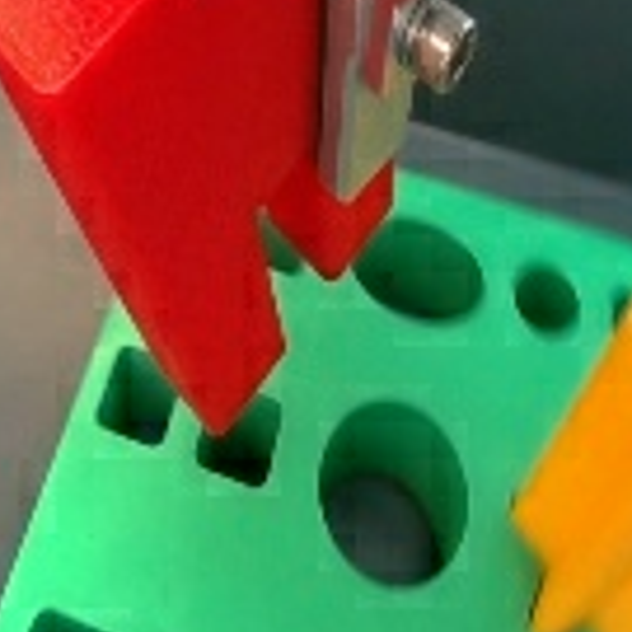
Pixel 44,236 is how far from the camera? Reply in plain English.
From the lens, pixel 44,236 is about 0.356 meters away.

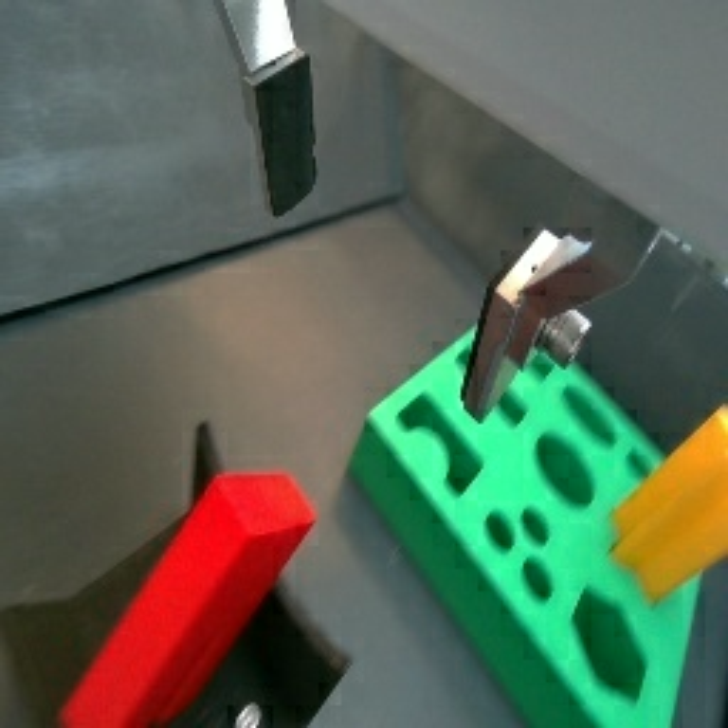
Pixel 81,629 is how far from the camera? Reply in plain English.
From the lens, pixel 81,629 is about 0.230 meters away.

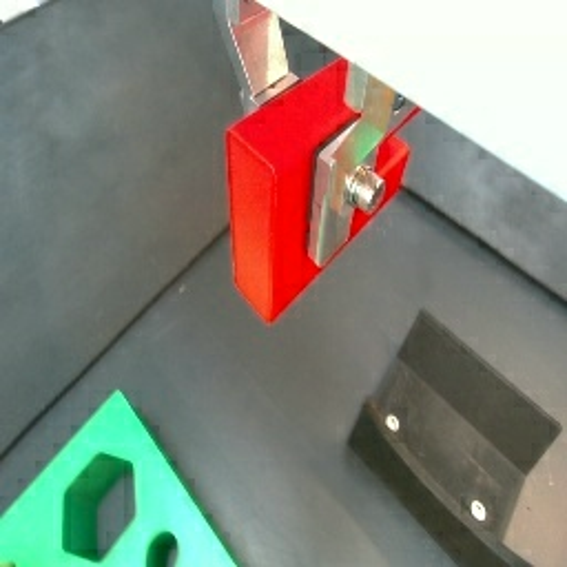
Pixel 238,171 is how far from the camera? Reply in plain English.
From the lens, pixel 238,171 is about 0.120 meters away.

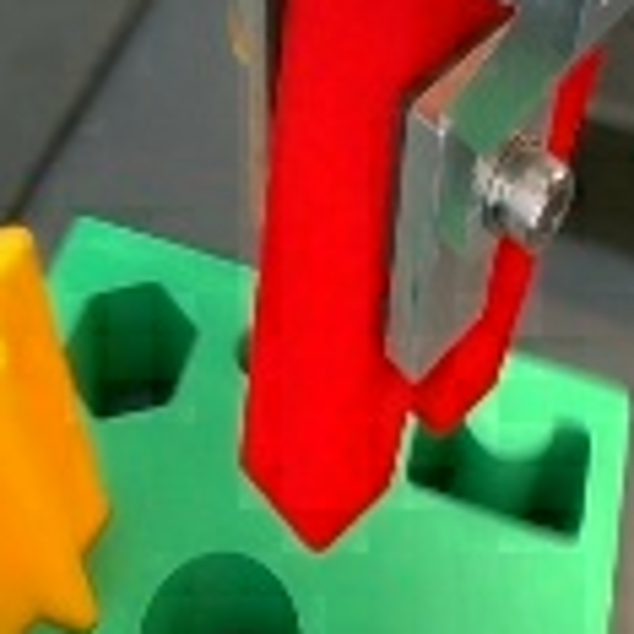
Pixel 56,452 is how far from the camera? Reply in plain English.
From the lens, pixel 56,452 is about 0.249 meters away.

